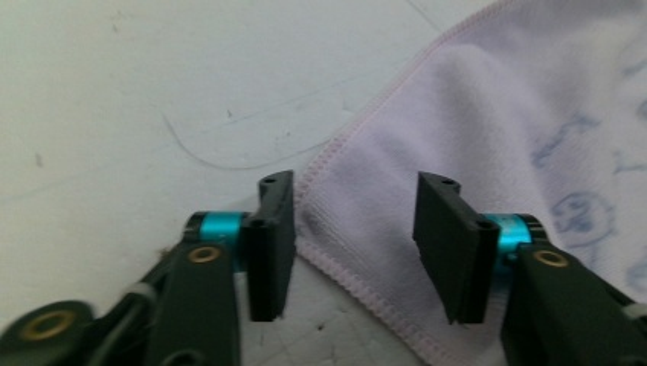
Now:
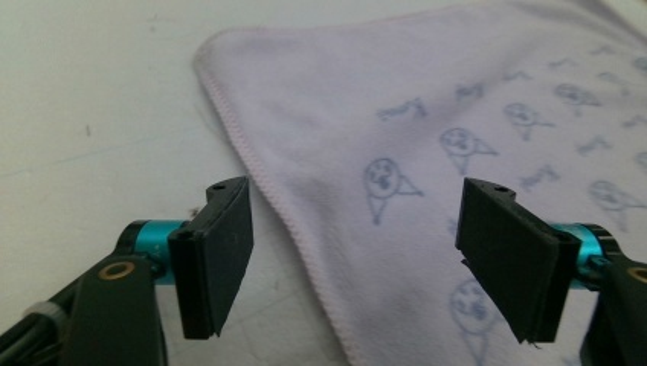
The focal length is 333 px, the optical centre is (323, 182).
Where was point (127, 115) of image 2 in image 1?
[85, 137]
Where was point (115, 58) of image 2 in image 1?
[72, 68]
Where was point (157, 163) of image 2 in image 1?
[120, 194]
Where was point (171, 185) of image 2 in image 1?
[136, 220]
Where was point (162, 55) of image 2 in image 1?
[127, 60]
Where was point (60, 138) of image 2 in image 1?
[6, 172]
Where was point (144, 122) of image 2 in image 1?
[105, 144]
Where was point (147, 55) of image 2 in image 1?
[109, 61]
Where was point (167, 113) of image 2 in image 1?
[131, 130]
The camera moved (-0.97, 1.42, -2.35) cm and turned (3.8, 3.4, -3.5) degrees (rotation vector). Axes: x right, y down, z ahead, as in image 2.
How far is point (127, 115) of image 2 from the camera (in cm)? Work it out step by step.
In image 1: (85, 137)
Lens distortion: small
With the camera's turn undone = (85, 137) rotated by (-3.8, -3.4, 3.5) degrees = (59, 142)
Shift in x = 59 - 127 = -68 px
Pixels from centre = 59 - 323 = -264 px
Depth = (focal length * move right - pixels from centre * move ahead) / shift = (333 * (-0.97) - (-264) * (-2.35)) / (-68) = (-323.01 - 620.4) / (-68) = -943.41 / (-68) = 13.9 cm
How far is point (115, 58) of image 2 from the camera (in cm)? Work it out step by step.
In image 1: (72, 68)
Lens distortion: small
With the camera's turn undone = (72, 68) rotated by (-3.8, -3.4, 3.5) degrees = (53, 71)
Shift in x = 53 - 115 = -62 px
Pixels from centre = 53 - 323 = -270 px
Depth = (focal length * move right - pixels from centre * move ahead) / shift = (333 * (-0.97) - (-270) * (-2.35)) / (-62) = (-323.01 - 634.5) / (-62) = -957.51 / (-62) = 15.4 cm
